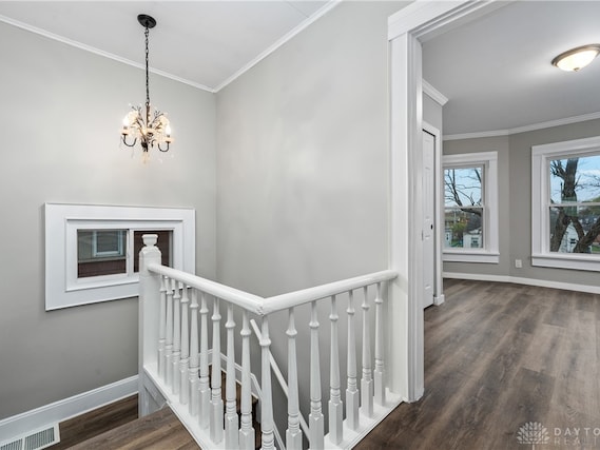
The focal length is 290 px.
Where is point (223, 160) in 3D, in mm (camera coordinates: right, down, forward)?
(-830, -693, 3064)

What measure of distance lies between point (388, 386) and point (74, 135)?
2.94 metres

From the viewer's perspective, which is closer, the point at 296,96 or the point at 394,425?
the point at 394,425

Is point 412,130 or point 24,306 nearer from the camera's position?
point 412,130

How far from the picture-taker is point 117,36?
7.39 feet

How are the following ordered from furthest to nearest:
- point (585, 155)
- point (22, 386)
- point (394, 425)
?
point (585, 155) > point (22, 386) > point (394, 425)

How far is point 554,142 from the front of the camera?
4181mm

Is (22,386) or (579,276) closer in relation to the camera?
(22,386)

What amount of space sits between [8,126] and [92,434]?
7.78 ft

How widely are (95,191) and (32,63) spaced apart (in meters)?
1.02

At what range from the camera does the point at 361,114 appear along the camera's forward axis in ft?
5.78

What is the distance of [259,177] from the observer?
2.60 metres

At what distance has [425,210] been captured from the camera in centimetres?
310

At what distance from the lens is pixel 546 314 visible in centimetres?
307

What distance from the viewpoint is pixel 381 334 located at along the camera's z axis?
1519 mm

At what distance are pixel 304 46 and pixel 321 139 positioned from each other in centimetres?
76

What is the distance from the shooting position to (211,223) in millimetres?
3166

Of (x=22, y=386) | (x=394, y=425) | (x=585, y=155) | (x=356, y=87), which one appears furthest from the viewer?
(x=585, y=155)

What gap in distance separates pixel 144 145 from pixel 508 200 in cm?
513

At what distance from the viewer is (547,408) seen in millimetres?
1538

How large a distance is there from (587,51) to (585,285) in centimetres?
319

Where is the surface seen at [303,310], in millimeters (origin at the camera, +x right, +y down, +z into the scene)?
(23, 655, 2188)

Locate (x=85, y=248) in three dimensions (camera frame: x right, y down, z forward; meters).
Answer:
(-1.84, 0.20, 2.44)
